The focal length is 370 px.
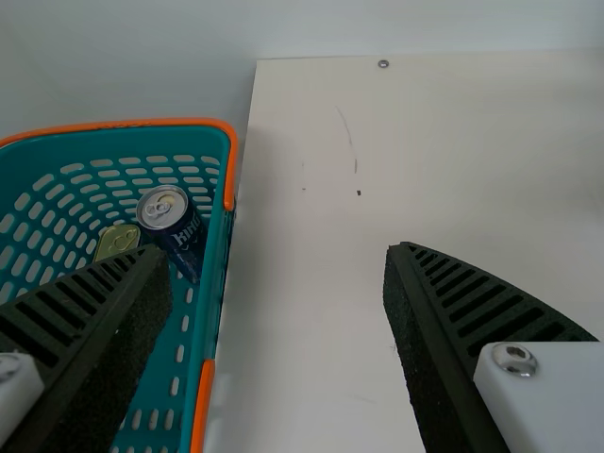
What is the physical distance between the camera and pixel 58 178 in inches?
17.19

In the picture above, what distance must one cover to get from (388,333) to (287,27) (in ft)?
1.265

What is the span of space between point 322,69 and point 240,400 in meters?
0.403

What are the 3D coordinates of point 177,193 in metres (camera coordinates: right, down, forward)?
(-0.130, -0.028, 0.385)

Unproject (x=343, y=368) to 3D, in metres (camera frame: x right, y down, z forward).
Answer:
(0.034, 0.121, 0.301)

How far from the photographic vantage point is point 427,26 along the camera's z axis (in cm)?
45.9

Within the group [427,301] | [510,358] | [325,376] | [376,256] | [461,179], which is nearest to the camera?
[510,358]

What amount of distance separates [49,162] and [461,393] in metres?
0.486

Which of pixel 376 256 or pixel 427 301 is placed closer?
pixel 427 301

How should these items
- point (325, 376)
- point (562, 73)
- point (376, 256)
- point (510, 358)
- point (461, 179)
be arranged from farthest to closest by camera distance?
point (562, 73) → point (461, 179) → point (376, 256) → point (325, 376) → point (510, 358)

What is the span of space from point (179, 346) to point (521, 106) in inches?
19.92

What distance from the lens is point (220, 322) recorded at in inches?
12.86

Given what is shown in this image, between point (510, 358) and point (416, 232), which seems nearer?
point (510, 358)

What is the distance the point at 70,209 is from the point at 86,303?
0.450 meters

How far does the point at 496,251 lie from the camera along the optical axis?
0.343 meters

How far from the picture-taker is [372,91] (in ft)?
1.510

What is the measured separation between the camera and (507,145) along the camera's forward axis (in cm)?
40.4

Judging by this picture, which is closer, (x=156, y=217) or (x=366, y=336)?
(x=366, y=336)

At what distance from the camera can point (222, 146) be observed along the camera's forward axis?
38.0cm

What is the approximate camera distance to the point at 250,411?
0.953 feet

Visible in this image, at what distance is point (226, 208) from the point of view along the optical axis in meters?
0.314

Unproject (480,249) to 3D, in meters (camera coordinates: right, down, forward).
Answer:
(0.169, 0.027, 0.345)

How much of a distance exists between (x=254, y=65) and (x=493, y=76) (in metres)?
0.314
